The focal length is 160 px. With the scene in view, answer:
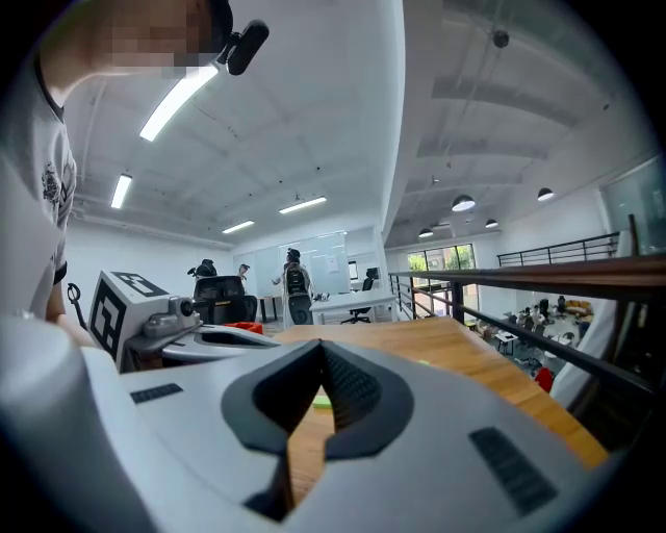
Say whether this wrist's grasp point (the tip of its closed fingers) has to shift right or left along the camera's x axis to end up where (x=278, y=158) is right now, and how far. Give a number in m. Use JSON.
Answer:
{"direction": "left", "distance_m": 0.959}

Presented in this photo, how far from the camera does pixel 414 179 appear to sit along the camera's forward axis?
3495 mm

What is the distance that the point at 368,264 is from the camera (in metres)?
5.059

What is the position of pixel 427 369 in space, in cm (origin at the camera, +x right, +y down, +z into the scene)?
(5.1, 5.1, 6.1)

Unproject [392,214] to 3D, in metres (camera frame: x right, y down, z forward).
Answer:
(1.361, -1.003, 2.884)

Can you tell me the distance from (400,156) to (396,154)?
48 mm

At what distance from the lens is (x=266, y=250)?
5.011m

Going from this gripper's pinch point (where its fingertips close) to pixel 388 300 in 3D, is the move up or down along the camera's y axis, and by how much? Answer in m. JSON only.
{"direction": "down", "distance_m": 0.330}

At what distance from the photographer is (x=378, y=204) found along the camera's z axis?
13.783 feet

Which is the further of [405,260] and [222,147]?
[405,260]

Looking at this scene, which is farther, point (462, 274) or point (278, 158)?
point (278, 158)

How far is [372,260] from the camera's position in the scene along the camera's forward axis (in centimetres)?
506.3

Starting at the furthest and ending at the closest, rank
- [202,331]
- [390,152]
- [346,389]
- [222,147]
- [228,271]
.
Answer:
[228,271]
[222,147]
[390,152]
[202,331]
[346,389]

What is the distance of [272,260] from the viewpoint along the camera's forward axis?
193.70 inches

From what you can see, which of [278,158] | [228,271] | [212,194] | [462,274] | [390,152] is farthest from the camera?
[228,271]

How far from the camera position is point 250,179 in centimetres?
333.1

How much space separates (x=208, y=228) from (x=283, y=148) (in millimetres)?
3590

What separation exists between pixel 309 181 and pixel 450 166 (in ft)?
11.467

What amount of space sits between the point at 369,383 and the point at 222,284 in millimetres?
1092

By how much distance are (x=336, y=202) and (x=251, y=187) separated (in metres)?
2.445

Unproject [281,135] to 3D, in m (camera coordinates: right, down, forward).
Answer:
(-0.774, -2.366, 2.332)

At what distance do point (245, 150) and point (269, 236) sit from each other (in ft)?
9.525

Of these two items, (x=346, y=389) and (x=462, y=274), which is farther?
(x=462, y=274)

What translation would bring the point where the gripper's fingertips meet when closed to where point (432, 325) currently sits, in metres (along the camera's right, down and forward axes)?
(0.538, 0.240, 0.548)

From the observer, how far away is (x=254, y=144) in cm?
238.5

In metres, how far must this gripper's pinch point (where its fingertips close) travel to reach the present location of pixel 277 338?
0.843

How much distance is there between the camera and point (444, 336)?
51.2cm
